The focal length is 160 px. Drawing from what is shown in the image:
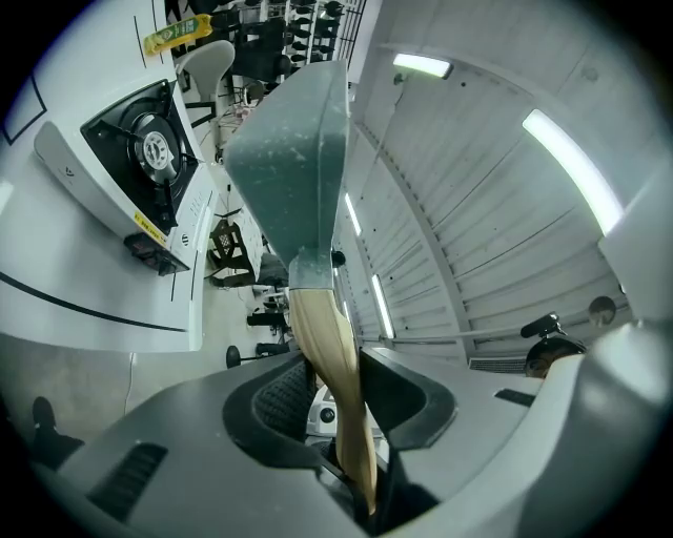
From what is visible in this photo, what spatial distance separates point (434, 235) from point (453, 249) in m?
0.334

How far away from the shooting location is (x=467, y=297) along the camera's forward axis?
1.551 m

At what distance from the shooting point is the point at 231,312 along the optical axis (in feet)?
6.932

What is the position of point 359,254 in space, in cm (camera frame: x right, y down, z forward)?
(59.3, -37.9, 407.4)

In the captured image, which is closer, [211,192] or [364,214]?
[211,192]

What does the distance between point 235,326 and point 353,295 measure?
3.353 metres

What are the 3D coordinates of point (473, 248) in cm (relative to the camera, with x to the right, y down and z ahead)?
(152.3, -23.2, 142.9)

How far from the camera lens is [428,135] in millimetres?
1612

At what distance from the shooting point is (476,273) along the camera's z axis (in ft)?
4.664

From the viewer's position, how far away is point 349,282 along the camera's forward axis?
4.791 m

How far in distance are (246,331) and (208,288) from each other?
4.187 feet

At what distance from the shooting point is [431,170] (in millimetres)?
1773

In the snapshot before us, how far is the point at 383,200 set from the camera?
2970 millimetres

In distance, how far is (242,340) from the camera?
2285mm

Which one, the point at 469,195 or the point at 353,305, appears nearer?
the point at 469,195

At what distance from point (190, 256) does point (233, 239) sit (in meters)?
1.587

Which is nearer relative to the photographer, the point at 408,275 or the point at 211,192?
the point at 211,192
